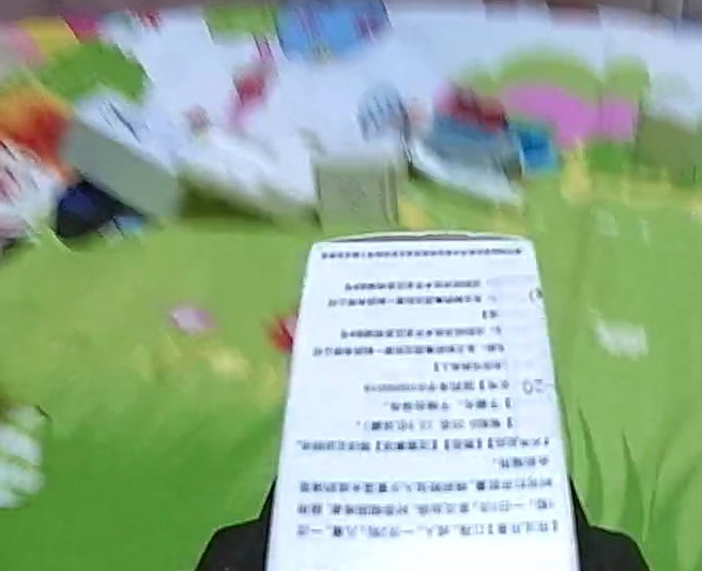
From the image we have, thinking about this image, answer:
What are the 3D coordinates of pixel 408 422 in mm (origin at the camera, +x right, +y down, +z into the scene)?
(8, 19, 92)

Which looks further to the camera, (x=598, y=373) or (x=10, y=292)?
(x=10, y=292)

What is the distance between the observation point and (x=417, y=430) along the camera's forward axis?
9.1 cm

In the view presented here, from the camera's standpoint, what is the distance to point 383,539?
0.267 feet

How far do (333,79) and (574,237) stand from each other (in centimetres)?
27.1

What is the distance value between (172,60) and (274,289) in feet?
1.134

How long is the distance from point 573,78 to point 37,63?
0.413m

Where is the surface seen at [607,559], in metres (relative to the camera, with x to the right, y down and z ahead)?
(0.036, 0.039, 0.083)

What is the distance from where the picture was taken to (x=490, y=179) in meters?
0.355

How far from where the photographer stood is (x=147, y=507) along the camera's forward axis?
0.199 meters

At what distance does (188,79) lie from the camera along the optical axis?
53.6 centimetres

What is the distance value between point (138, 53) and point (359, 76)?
21.0 centimetres

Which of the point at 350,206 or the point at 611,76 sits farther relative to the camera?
the point at 611,76

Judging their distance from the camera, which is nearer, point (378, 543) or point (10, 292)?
point (378, 543)

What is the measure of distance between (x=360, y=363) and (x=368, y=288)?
0.015m

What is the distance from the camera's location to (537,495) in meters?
0.082

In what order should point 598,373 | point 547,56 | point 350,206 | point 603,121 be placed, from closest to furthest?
1. point 598,373
2. point 350,206
3. point 603,121
4. point 547,56

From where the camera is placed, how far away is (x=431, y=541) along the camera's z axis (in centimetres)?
8.0

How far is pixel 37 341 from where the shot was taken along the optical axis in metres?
0.288

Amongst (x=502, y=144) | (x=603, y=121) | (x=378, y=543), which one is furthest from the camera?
(x=603, y=121)

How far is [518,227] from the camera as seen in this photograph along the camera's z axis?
0.327 m

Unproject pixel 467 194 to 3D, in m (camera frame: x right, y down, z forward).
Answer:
(0.064, -0.051, 0.362)

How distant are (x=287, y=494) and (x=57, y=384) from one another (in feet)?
0.681
